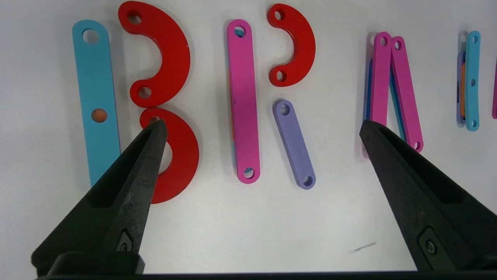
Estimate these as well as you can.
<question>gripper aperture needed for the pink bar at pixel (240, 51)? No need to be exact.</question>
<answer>The span of the pink bar at pixel (240, 51) from edge to edge is 2 cm.</answer>
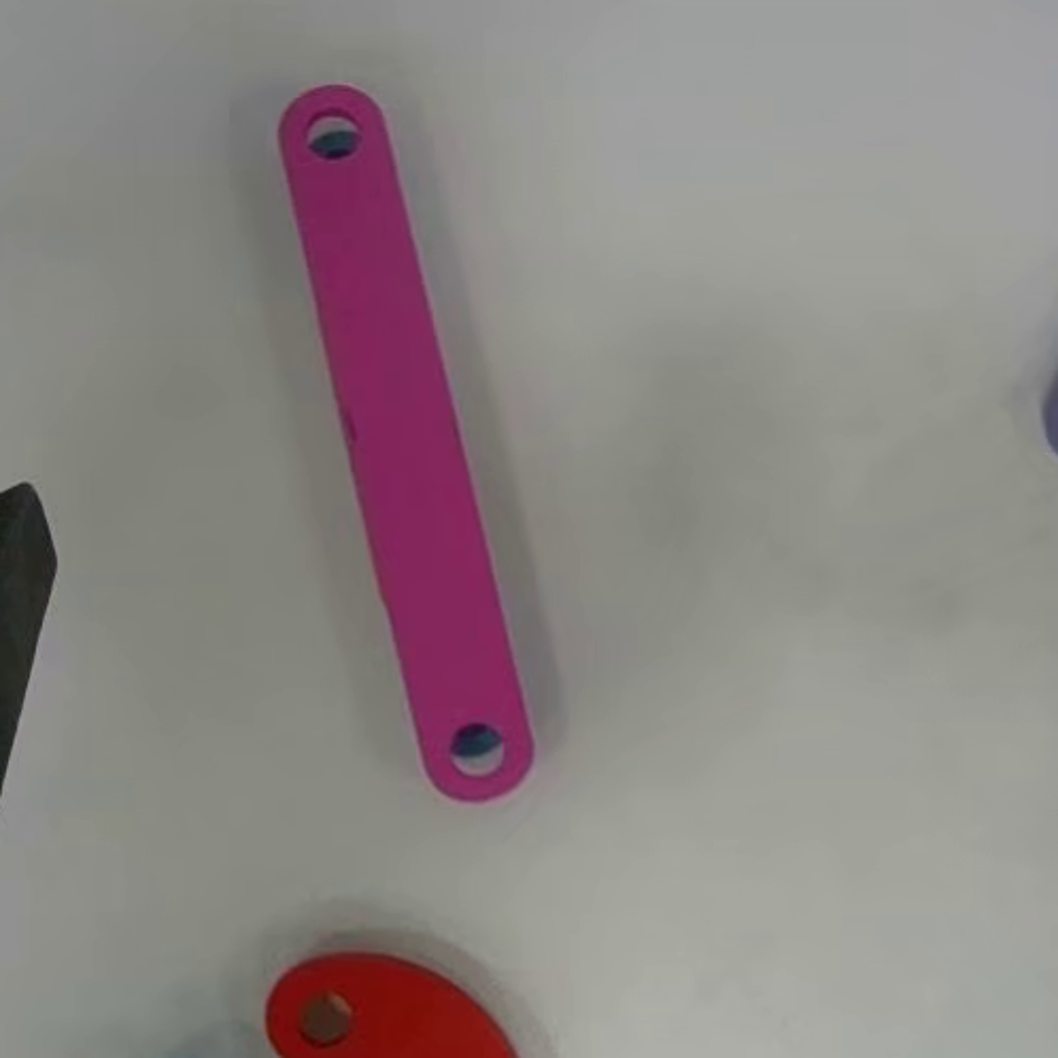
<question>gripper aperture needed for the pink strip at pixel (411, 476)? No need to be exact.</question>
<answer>The span of the pink strip at pixel (411, 476) from edge to edge is 2 cm.</answer>
